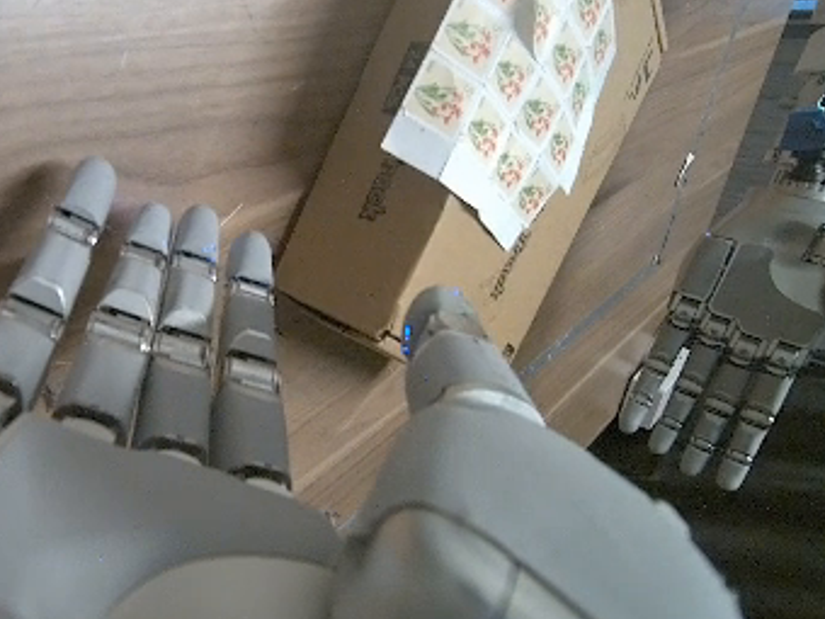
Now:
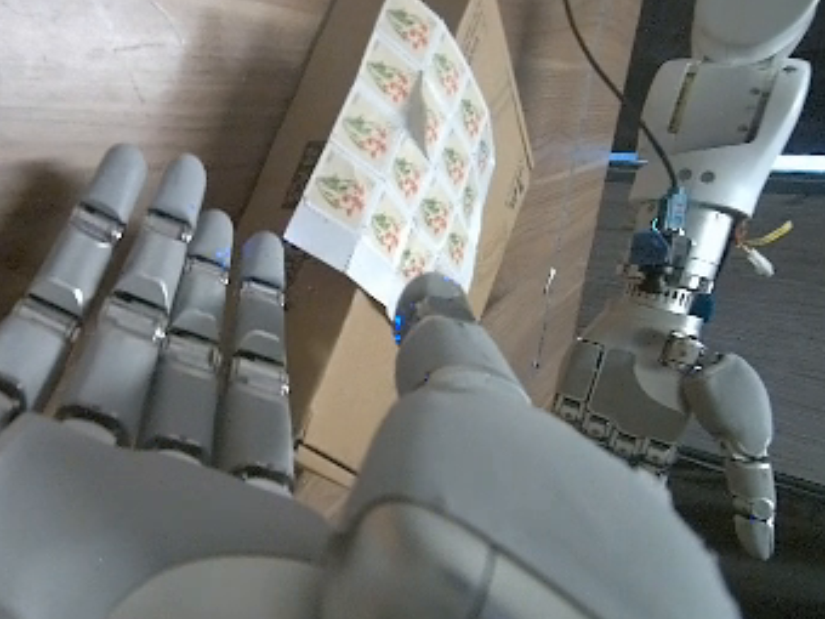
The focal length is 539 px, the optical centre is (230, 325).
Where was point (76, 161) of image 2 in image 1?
[190, 83]
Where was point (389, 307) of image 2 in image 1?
[480, 213]
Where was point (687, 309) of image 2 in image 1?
out of view
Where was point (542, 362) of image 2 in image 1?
[664, 259]
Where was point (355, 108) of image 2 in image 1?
[460, 11]
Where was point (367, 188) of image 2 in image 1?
[466, 94]
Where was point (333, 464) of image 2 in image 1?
hidden
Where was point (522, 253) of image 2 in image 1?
[652, 138]
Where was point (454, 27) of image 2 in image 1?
out of view
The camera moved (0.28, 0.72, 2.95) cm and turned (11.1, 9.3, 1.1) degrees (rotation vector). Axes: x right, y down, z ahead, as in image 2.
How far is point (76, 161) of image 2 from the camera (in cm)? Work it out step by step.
Match in image 1: (190, 83)
Lens distortion: small, but non-square pixels can throw off triangulation
Estimated depth ≈ 18.2 cm
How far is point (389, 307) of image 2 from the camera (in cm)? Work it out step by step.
Match in image 1: (480, 213)
Lens distortion: small, but non-square pixels can throw off triangulation
Estimated depth ≈ 21.0 cm
